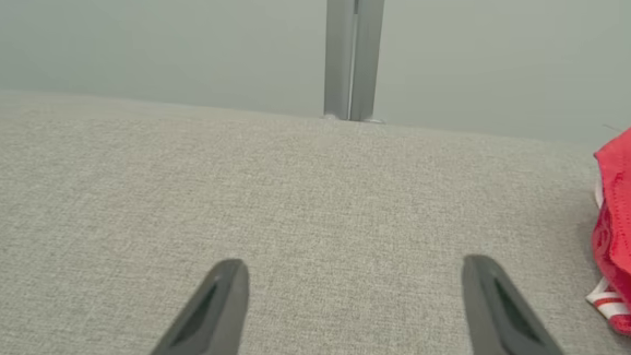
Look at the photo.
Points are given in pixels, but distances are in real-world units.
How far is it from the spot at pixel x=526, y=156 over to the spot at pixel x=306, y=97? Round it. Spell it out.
forty-three centimetres

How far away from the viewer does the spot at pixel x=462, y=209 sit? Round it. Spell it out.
thirty-three centimetres

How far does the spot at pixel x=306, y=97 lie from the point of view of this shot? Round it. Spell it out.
seventy-nine centimetres

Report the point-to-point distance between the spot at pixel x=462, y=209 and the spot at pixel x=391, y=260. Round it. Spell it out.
eight centimetres

